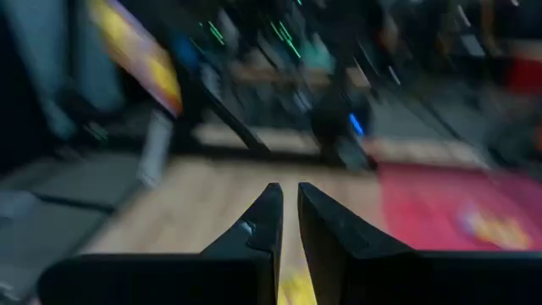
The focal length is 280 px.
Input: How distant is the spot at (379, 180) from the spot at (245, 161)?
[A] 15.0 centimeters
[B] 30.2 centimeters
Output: B
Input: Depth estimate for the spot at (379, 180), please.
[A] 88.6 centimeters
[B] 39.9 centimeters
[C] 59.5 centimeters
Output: C
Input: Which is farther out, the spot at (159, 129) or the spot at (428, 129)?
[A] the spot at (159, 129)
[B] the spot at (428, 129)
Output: B
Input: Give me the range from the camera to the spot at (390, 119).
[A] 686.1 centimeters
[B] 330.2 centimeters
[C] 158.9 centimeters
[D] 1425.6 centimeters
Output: B
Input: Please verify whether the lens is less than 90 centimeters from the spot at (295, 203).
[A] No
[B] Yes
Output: B
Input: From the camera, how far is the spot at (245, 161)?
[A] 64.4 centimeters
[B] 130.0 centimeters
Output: A
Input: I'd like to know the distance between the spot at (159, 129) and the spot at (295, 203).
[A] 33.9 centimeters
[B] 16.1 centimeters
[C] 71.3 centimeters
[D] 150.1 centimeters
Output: A
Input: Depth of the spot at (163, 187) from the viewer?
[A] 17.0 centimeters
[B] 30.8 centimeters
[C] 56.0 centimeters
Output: C
